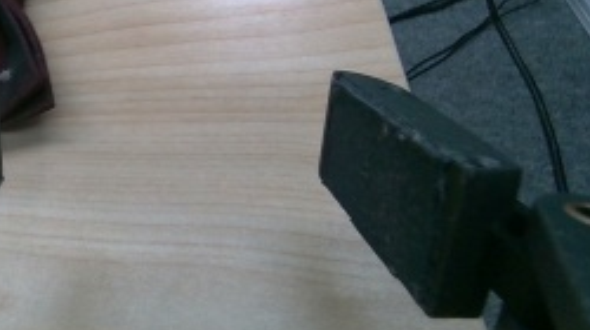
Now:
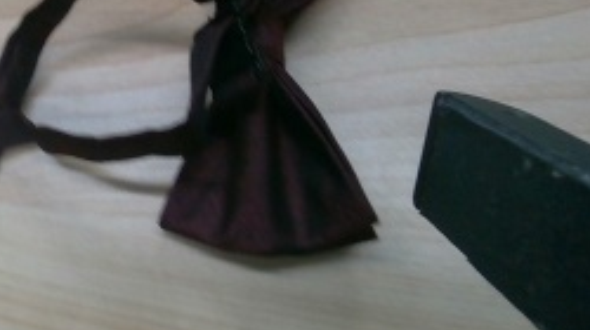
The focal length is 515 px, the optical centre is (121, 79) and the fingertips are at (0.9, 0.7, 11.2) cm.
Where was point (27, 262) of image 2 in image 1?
out of view
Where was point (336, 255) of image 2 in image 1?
[32, 141]
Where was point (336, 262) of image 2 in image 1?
[31, 146]
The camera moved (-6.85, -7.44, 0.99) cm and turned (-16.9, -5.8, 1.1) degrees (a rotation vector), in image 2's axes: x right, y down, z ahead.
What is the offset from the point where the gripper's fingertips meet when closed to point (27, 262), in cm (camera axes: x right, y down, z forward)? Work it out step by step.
Same point in image 1: out of view, so can't triangulate
Estimated depth ≈ 16.1 cm
Right of the camera = (x - centre x) * depth / focal length = (27 - 121) * 16.1 / 515 = -2.9 cm
Down from the camera = (y - centre y) * depth / focal length = (262 - 79) * 16.1 / 515 = 5.7 cm
Offset = (right, down, depth) - fingertips = (-2.9, 5.7, 16.1) - (0.9, 0.7, 11.2) = (-3.8, 5.0, 4.9) cm
If I closed now, would that point be between the fingertips? no
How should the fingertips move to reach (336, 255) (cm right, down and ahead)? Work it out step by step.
Same point in image 1: (32, 141)
Lens distortion: small
Corrected for the turn = (32, 141) rotated by (16.9, 5.8, -1.1) degrees = (85, -11)
Disparity in y = -11 - 255 = -266 px
Pixels from centre = -11 - 79 = -90 px
Depth = (focal length * move down - pixels from centre * move ahead) / disparity = (515 * (-7.44) - (-90) * 0.99) / (-266) = (-3831.6 - (-89.1)) / (-266) = -3742.5 / (-266) = 14.1 cm
Right of the camera = (x - centre x) * depth / focal length = (336 - 121) * 14.1 / 515 = 5.9 cm
Down from the camera = (y - centre y) * depth / focal length = (255 - 79) * 14.1 / 515 = 4.8 cm
Offset = (right, down, depth) - fingertips = (5.9, 4.8, 14.1) - (0.9, 0.7, 11.2) = (5.0, 4.1, 2.9) cm
If I closed now, would that point be between the fingertips? no
